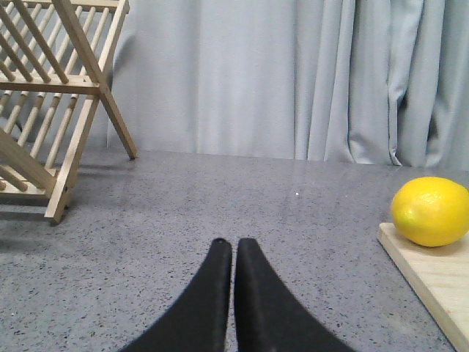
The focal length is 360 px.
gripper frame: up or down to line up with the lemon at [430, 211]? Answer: down
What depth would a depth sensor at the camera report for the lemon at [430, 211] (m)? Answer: 0.323 metres
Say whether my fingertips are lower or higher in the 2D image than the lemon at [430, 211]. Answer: lower
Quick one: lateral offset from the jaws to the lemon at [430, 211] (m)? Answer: 0.176 metres to the right
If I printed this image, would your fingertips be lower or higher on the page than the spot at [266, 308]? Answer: higher
